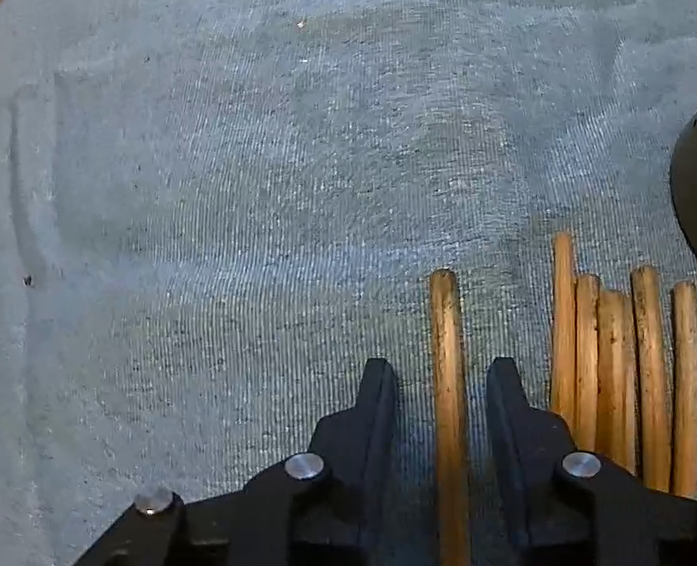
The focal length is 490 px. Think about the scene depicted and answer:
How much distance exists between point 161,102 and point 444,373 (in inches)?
5.70

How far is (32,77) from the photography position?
19.9 cm

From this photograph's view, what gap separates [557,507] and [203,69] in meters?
0.185

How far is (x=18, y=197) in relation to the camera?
175mm

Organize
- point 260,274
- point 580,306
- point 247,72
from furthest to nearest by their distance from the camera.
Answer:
point 247,72 > point 260,274 > point 580,306

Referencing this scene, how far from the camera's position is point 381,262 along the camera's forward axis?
141 mm

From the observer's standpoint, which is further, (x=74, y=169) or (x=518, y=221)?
(x=74, y=169)

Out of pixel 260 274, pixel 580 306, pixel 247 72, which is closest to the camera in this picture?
pixel 580 306

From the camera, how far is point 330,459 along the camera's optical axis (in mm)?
85

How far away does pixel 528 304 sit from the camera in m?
0.130

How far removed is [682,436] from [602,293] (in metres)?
0.048

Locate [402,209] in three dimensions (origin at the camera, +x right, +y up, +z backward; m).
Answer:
(0.016, 0.022, -0.144)

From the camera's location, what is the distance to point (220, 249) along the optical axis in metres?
0.151

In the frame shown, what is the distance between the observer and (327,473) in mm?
78

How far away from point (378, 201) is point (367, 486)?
0.090m

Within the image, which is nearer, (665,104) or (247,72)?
(665,104)

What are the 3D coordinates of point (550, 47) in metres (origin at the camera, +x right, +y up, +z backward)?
(0.072, 0.087, -0.154)

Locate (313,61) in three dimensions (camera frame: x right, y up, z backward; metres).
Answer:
(-0.015, 0.081, -0.168)

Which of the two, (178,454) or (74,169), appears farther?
(74,169)

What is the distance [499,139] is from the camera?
14.6cm

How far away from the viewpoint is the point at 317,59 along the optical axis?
167mm

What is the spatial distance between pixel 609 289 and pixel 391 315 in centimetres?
6.3

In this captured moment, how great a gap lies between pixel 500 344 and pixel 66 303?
14.5cm
